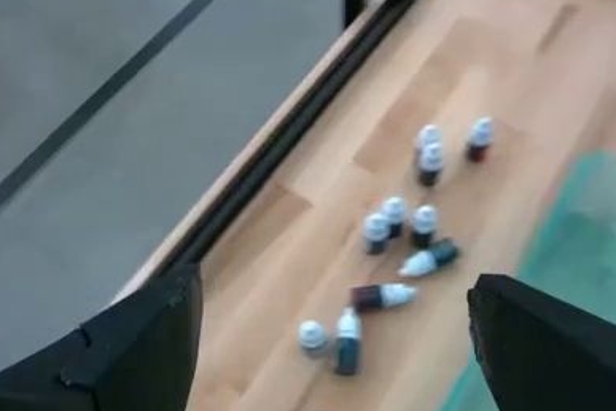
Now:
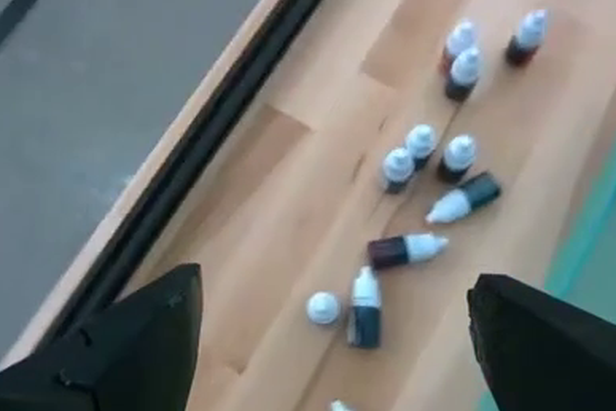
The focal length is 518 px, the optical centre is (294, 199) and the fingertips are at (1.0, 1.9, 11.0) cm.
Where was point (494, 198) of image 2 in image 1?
[455, 258]
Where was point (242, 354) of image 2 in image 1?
[244, 378]
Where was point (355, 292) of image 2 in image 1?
[340, 326]
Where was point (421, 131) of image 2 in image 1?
[393, 201]
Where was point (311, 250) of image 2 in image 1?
[306, 295]
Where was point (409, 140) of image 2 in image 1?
[385, 208]
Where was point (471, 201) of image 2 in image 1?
[436, 259]
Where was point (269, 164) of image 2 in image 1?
[277, 230]
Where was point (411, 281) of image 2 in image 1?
[386, 322]
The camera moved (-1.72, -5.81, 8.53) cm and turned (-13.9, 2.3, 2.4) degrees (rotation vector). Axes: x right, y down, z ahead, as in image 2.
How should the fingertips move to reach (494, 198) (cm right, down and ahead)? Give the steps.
Same point in image 1: (455, 258)
Lens distortion: small
With the camera's turn undone = (455, 258) rotated by (13.9, -2.3, -2.4) degrees = (433, 125)
Disparity in y = 125 − 198 = -73 px
Pixels from centre = 125 − 199 = -74 px
Depth = (focal length × move down − pixels from centre × move ahead) ÷ disparity = (518 × (-5.81) − (-74) × 8.53) ÷ (-73) = (-3009.58 − (-631.22)) ÷ (-73) = -2378.36 ÷ (-73) = 32.6 cm
Right of the camera = (x − centre x) × depth ÷ focal length = (494 − 294) × 32.6 ÷ 518 = 12.6 cm
Down from the camera = (y − centre y) × depth ÷ focal length = (198 − 199) × 32.6 ÷ 518 = -0.1 cm
Offset = (right, down, depth) − fingertips = (12.6, -0.1, 32.6) − (1.0, 1.9, 11.0) = (11.6, -2.0, 21.6) cm
If I closed now, would that point be between the fingertips? no
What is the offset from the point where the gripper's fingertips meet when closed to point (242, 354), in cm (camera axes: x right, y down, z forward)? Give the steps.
Same point in image 1: (244, 378)
Lens distortion: small
With the camera's turn undone = (244, 378) rotated by (13.9, -2.3, -2.4) degrees = (231, 249)
Disparity in y = 249 − 354 = -105 px
Pixels from centre = 249 − 199 = 50 px
Depth = (focal length × move down − pixels from centre × move ahead) ÷ disparity = (518 × (-5.81) − 50 × 8.53) ÷ (-105) = (-3009.58 − 426.5) ÷ (-105) = -3436.08 ÷ (-105) = 32.7 cm
Right of the camera = (x − centre x) × depth ÷ focal length = (242 − 294) × 32.7 ÷ 518 = -3.3 cm
Down from the camera = (y − centre y) × depth ÷ focal length = (354 − 199) × 32.7 ÷ 518 = 9.8 cm
Offset = (right, down, depth) − fingertips = (-3.3, 9.8, 32.7) − (1.0, 1.9, 11.0) = (-4.3, 7.9, 21.7) cm
If I closed now, would that point be between the fingertips? no
